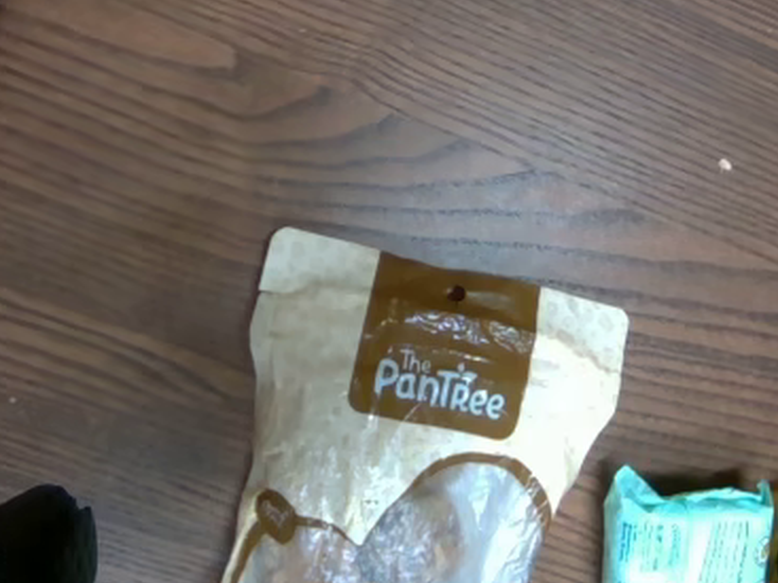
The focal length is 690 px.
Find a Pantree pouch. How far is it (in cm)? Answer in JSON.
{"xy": [439, 372], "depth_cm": 27.0}
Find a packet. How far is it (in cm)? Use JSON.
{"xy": [690, 541], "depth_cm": 28.9}
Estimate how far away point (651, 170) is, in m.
0.307
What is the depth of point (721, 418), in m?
0.319
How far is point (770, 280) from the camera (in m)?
0.318
